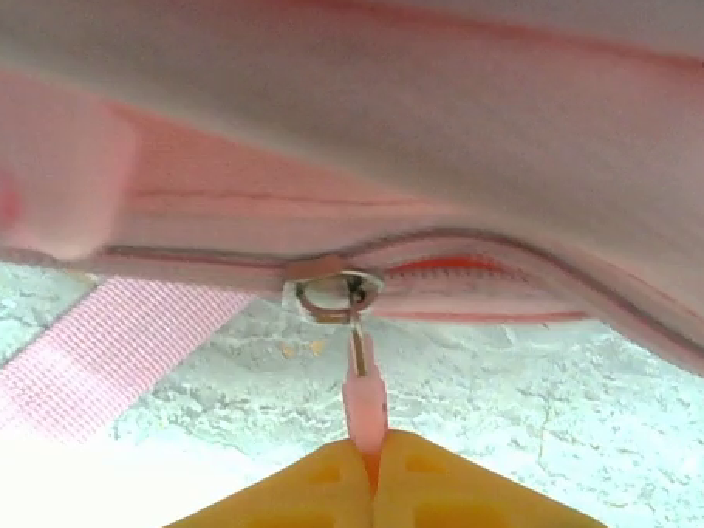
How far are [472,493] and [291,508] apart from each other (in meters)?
0.022

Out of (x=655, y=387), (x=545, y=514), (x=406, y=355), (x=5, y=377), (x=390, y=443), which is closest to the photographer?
(x=545, y=514)

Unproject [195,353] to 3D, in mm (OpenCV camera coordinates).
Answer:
(-39, 22, 152)

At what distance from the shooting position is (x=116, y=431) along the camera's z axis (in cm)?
14.8

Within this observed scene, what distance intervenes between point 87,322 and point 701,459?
188mm

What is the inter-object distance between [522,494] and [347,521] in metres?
0.021

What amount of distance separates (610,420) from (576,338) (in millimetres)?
28

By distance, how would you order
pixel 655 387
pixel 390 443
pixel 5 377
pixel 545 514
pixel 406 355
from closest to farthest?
pixel 545 514 < pixel 390 443 < pixel 5 377 < pixel 406 355 < pixel 655 387

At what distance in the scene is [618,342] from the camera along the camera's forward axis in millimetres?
182

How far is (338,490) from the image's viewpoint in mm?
76

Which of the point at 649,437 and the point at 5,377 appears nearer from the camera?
the point at 5,377

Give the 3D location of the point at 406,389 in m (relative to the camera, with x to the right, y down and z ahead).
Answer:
(0.015, 0.034, 0.166)

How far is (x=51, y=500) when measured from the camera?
145mm

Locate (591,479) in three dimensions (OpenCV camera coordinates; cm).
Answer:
(7.2, 6.5, 18.2)

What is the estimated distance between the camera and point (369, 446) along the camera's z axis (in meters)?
0.087

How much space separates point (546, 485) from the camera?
0.585 ft

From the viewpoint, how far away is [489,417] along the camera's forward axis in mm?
173

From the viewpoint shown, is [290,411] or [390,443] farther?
[290,411]

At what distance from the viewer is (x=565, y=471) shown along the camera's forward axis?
0.179m

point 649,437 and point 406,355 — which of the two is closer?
point 406,355

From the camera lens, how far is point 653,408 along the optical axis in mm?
186
